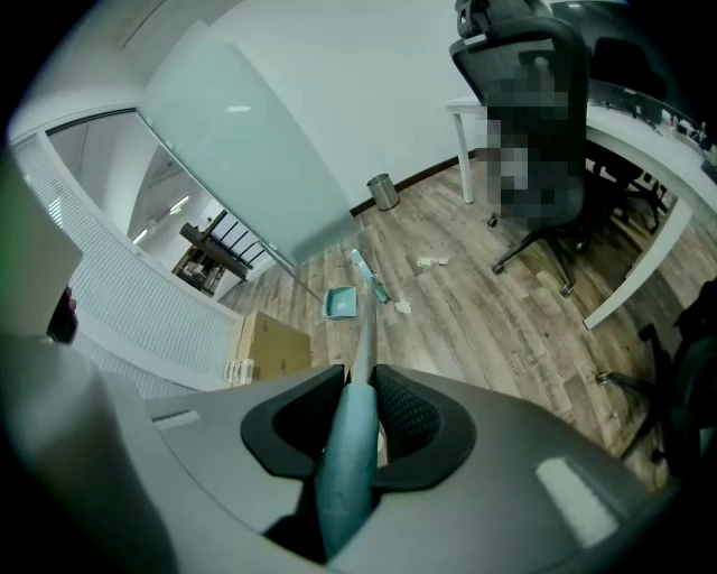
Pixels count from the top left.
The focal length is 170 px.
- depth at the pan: 1.22 m
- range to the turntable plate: Not visible
